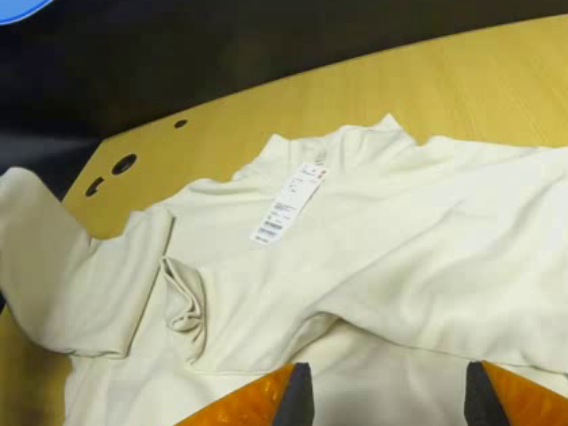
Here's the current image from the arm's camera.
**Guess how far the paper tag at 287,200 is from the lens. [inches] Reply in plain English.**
The camera's distance to the paper tag at 287,200 comes out to 18.5 in.

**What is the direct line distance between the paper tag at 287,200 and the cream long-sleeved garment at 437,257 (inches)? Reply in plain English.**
As the crow flies, the paper tag at 287,200 to the cream long-sleeved garment at 437,257 is 8.1 in.

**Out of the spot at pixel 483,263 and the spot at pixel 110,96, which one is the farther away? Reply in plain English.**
Of the spot at pixel 483,263 and the spot at pixel 110,96, the one farther from the camera is the spot at pixel 110,96.

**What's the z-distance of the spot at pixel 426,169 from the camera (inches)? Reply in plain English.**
The z-distance from the camera to the spot at pixel 426,169 is 16.3 in.

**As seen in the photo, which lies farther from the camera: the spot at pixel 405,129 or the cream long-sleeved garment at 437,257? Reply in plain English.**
As for the spot at pixel 405,129 and the cream long-sleeved garment at 437,257, the farther away is the spot at pixel 405,129.

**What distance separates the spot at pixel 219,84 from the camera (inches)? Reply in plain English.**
The depth of the spot at pixel 219,84 is 28.4 in.

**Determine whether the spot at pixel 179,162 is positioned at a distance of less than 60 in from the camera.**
Yes

